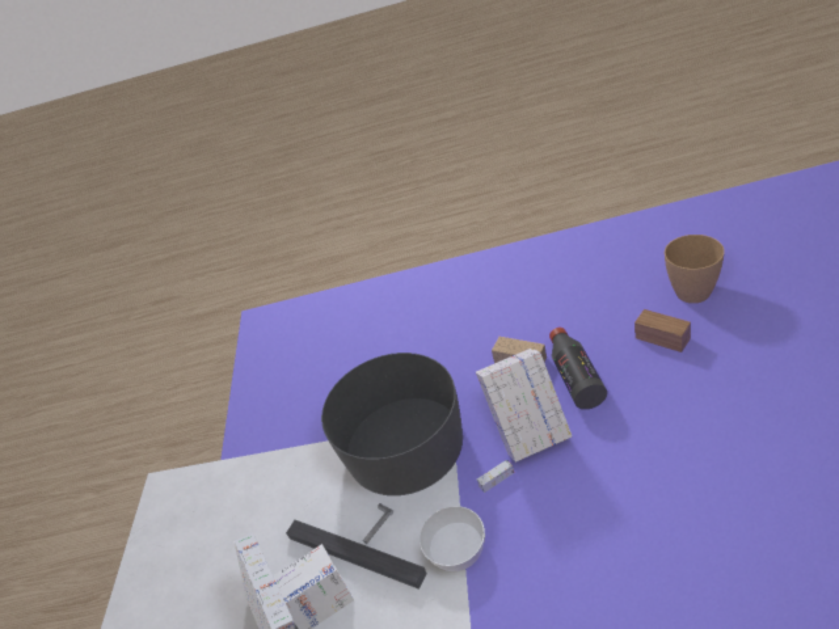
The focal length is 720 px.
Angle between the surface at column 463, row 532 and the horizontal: 0 deg
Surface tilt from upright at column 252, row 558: 75 deg
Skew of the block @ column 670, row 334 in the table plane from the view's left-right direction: 38 deg
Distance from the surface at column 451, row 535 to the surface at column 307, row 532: 8.3 in
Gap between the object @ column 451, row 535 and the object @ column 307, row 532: 0.4 in
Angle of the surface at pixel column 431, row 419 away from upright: 90 deg
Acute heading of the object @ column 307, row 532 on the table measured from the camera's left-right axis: 28 deg
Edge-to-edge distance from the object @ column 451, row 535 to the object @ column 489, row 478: 1.9 in
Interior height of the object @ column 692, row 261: 3.2 in
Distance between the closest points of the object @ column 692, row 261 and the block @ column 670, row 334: 2.5 in
